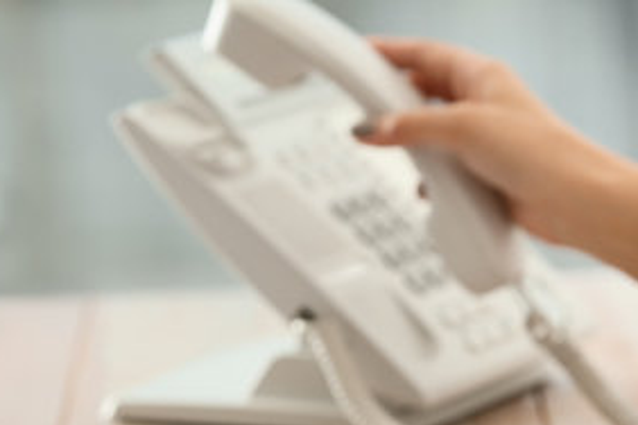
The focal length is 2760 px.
What's the depth of the telephone base @ (277, 396) in this frame?
=> 1.44 meters.
